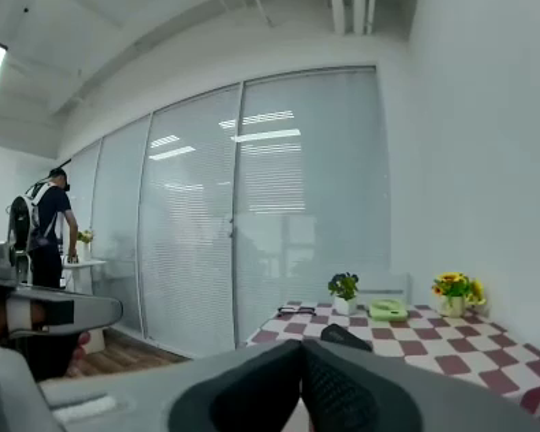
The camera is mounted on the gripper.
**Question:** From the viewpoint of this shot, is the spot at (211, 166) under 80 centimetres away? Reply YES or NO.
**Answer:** NO.

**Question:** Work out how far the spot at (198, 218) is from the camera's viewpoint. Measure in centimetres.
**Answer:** Around 164.2 centimetres.

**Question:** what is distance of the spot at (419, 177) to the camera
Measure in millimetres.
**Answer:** Around 1089 millimetres.

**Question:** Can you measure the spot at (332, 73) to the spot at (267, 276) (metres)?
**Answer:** Around 1.606 metres.

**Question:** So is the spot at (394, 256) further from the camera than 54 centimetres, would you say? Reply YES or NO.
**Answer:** YES.

